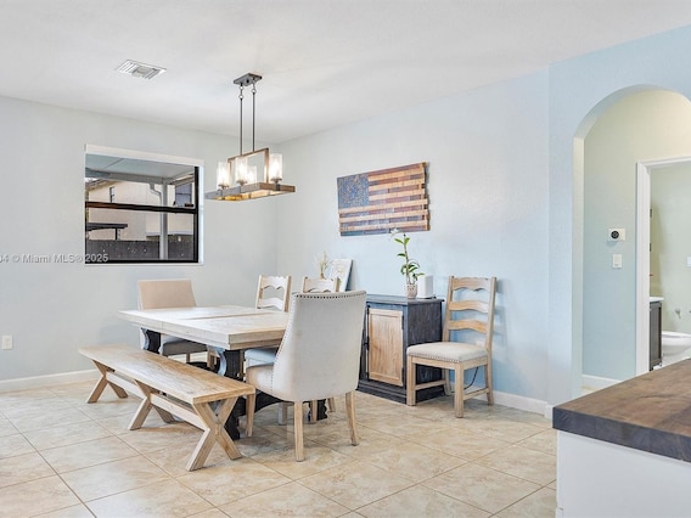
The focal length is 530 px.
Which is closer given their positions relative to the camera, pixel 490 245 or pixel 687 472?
pixel 687 472

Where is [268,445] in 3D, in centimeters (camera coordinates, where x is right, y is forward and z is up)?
(-45, 310, -110)

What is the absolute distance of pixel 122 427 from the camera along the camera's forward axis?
135 inches

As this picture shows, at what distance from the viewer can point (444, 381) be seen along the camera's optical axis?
426 cm

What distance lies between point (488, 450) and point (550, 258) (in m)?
1.44

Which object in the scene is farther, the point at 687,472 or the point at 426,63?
the point at 426,63

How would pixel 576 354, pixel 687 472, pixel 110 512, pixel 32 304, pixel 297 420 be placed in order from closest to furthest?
pixel 687 472 < pixel 110 512 < pixel 297 420 < pixel 576 354 < pixel 32 304

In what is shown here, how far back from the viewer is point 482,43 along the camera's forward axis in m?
3.30

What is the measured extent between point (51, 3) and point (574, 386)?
12.8 ft

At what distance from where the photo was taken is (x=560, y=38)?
127 inches

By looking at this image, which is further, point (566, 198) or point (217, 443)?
point (566, 198)

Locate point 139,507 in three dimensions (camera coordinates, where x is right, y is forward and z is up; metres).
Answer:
(-0.89, 2.29, -1.08)

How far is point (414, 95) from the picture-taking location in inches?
173

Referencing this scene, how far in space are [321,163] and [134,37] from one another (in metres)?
2.72

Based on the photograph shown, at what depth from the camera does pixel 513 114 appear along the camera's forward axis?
3.97m

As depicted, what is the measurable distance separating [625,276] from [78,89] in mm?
4685

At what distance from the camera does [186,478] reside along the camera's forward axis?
2.61 meters

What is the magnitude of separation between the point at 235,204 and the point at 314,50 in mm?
2765

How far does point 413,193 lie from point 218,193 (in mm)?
1751

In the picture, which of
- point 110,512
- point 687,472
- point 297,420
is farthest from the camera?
point 297,420

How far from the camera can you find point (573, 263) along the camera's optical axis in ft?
11.8

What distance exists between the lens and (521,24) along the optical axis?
120 inches

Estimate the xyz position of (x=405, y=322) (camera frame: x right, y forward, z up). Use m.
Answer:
(0.46, 4.09, -0.49)
